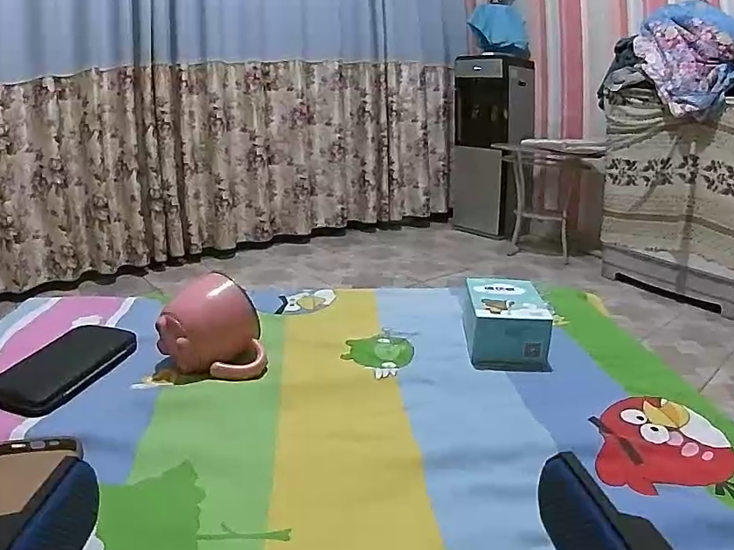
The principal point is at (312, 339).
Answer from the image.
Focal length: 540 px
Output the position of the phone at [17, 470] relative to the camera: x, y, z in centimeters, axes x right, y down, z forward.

[-20.8, 11.2, 32.4]

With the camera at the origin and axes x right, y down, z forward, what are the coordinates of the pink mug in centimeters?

[-9.1, 1.5, 44.9]

